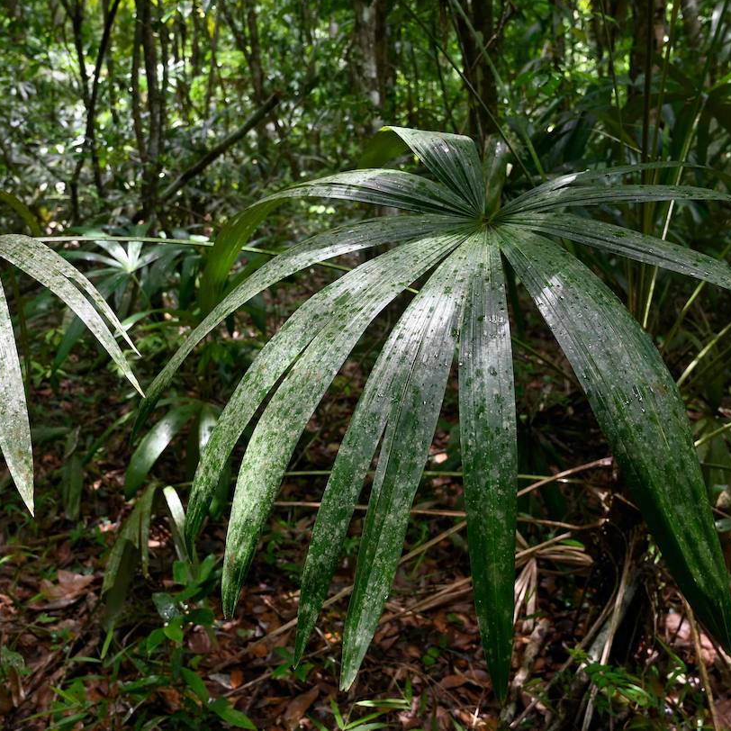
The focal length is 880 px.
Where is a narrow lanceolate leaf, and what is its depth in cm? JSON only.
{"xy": [491, 454], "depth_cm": 118.1}
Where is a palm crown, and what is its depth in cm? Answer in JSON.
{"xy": [486, 383], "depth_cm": 124.4}
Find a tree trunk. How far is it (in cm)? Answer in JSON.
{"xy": [150, 77], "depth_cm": 436.7}
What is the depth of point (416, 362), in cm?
128.4
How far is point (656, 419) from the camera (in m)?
1.196
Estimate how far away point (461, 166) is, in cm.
172.6
